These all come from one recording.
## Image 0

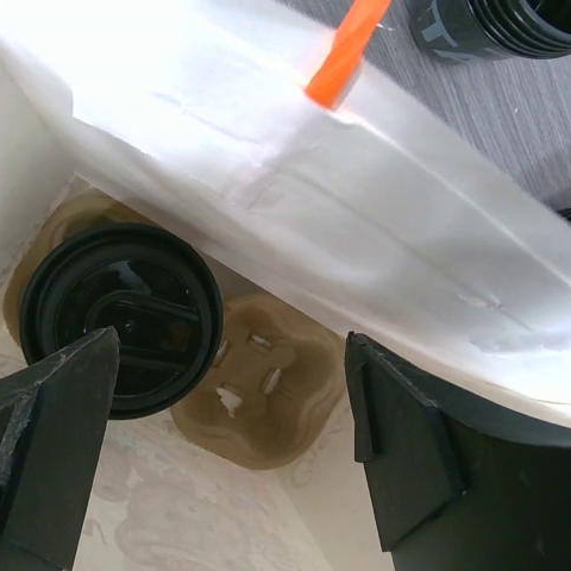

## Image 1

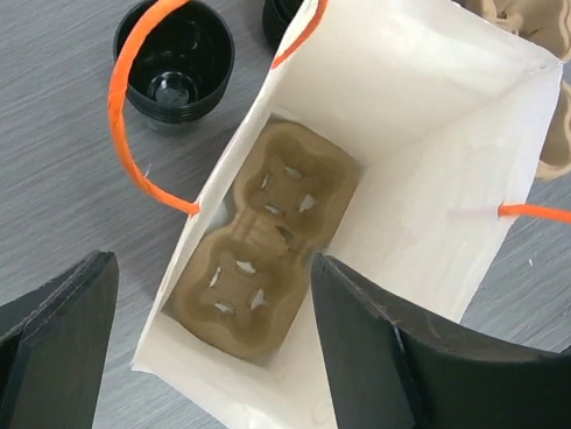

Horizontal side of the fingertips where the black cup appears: left
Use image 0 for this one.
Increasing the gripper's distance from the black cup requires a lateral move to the left.
